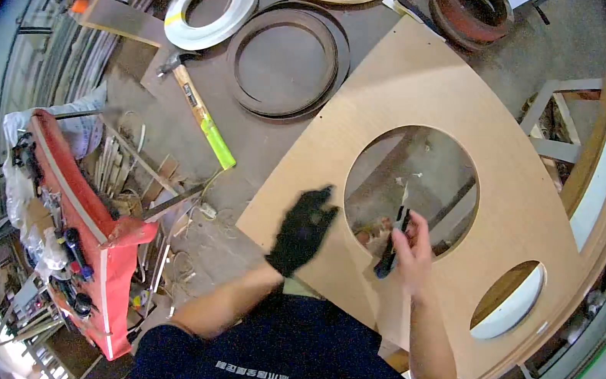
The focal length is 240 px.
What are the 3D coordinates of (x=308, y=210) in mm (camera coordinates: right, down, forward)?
(9, 34, 384)

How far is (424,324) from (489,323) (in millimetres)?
373

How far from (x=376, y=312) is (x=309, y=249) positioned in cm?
28.6

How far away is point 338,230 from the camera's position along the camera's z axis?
0.473 meters

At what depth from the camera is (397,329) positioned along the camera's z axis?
0.495 m

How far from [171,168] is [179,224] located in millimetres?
378

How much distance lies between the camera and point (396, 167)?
3.923 ft

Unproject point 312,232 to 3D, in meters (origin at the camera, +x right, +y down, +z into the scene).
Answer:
(0.016, 0.070, 0.377)

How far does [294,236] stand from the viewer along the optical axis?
38.3 centimetres

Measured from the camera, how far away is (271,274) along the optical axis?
34.9 cm

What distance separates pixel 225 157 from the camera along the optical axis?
0.483 metres

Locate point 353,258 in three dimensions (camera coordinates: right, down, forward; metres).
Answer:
(0.106, 0.145, 0.475)

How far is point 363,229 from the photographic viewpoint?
4.116 ft

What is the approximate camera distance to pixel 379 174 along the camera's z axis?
118.2 cm

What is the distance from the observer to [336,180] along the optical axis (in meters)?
0.466
